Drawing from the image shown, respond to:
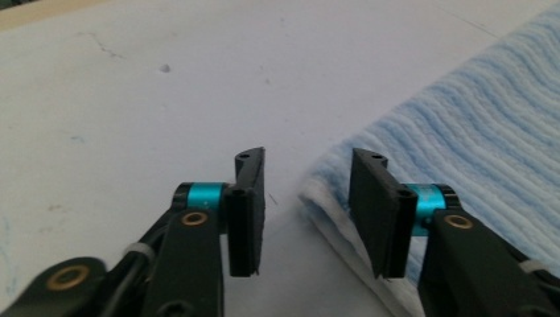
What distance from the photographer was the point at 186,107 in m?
0.147

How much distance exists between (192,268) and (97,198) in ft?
0.284

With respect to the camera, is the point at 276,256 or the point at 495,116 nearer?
the point at 276,256

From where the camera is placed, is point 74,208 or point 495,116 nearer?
point 74,208

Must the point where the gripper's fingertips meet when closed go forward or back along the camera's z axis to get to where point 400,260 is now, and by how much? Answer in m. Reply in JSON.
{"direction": "back", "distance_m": 0.042}

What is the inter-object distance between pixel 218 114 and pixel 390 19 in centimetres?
14.1

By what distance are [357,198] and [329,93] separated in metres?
0.080

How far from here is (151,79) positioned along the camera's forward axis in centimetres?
15.8

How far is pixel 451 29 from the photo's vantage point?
0.193 metres

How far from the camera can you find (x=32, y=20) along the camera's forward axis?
189mm

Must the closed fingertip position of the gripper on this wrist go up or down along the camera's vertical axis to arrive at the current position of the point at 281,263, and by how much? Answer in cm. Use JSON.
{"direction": "down", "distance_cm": 3.1}

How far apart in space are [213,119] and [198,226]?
85 millimetres

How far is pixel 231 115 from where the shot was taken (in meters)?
0.144

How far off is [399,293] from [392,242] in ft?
0.123

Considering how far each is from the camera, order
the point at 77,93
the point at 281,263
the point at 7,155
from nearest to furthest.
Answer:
the point at 281,263
the point at 7,155
the point at 77,93

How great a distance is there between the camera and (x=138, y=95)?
15.1 centimetres

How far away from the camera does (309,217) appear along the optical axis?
115 millimetres

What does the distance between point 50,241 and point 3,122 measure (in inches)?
2.99

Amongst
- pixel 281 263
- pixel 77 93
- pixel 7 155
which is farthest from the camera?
pixel 77 93

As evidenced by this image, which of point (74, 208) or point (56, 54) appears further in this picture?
point (56, 54)

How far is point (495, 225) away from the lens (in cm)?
11.4

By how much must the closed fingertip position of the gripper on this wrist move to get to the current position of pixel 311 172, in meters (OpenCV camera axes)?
(0.004, -0.002, 0.010)

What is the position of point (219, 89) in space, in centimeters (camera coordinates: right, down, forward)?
(-3.3, -3.8, 15.5)

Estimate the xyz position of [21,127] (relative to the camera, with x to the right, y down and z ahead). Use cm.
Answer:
(-12.5, -1.5, 13.7)

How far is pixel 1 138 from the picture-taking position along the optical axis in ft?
0.438

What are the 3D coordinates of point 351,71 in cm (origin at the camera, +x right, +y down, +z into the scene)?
(4.1, -5.0, 16.6)

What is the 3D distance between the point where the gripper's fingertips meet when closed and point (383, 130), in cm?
3.7
